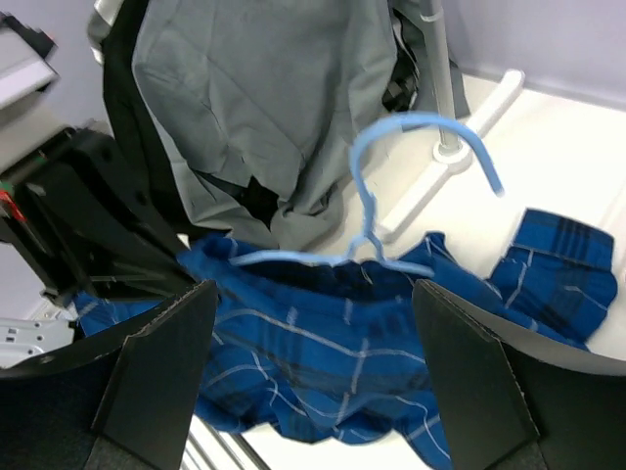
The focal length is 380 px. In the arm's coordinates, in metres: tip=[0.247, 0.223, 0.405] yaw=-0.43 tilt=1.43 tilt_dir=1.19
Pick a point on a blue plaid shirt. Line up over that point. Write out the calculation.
Blue plaid shirt: at (318, 356)
Going straight down, the gripper lands at: (350, 332)
Offset right in the picture ≈ -0.022 m
Offset up in the picture ≈ -0.007 m
Picture right, in the arm's axes = (cos(yaw), sin(yaw)) = (cos(-0.43), sin(-0.43)) = (0.909, -0.417)
Picture up, in the arm's axes = (-sin(yaw), cos(yaw)) = (0.417, 0.909)
Move = offset right * picture right + offset up * picture up = -0.022 * (0.909, -0.417) + (-0.007) * (0.417, 0.909) = (-0.023, 0.003) m
Target = tip + move = (0.247, 0.223) + (-0.023, 0.003) = (0.224, 0.226) m
Distance to move = sqrt((-0.023)^2 + 0.003^2) = 0.023 m
Lined up before the move (within 0.02 m)? 0.023 >= 0.02, so no
